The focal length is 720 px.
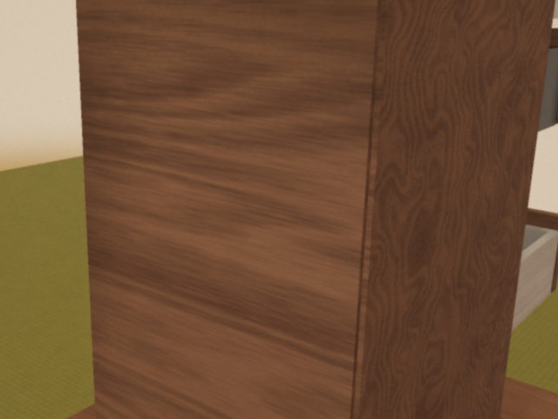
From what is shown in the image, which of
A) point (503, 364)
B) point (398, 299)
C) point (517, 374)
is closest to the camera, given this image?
point (398, 299)

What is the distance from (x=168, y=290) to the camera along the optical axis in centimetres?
47.3

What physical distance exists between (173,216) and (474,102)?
20.3cm

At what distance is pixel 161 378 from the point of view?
19.53 inches

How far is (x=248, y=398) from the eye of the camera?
1.474 ft

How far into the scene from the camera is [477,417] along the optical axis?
23.24 inches

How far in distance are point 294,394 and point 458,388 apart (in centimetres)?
16.8

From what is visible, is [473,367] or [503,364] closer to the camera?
[473,367]

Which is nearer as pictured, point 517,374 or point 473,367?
point 473,367

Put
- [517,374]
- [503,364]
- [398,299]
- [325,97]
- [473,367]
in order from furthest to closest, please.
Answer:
[517,374], [503,364], [473,367], [398,299], [325,97]

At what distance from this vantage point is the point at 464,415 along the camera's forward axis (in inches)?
22.08

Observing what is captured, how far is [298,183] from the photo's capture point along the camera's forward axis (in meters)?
0.391

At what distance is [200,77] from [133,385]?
236 millimetres

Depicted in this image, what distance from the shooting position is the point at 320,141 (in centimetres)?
37.7

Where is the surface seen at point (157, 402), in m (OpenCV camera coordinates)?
(-0.086, 0.137, 0.505)

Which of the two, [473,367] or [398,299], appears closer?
[398,299]

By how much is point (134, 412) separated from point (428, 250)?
247mm

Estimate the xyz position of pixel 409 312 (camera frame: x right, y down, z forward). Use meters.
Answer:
(0.078, 0.062, 0.435)

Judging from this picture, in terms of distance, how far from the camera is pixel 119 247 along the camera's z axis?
494 millimetres

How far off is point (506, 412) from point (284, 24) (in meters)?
0.506

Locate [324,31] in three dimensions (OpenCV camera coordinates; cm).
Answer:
(2.3, -8.9, 36.1)

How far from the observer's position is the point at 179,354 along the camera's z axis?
48.0 cm

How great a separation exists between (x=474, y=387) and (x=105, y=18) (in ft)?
1.277
